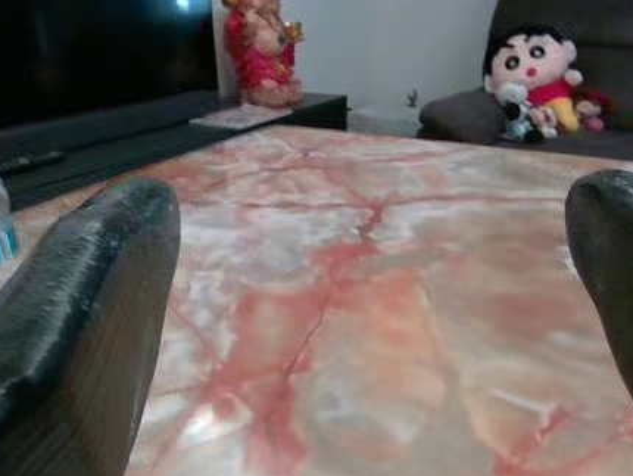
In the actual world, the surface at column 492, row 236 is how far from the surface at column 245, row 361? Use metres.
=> 0.271
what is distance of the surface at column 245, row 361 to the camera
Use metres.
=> 0.366
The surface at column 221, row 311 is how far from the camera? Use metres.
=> 0.421
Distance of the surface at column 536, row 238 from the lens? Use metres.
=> 0.530
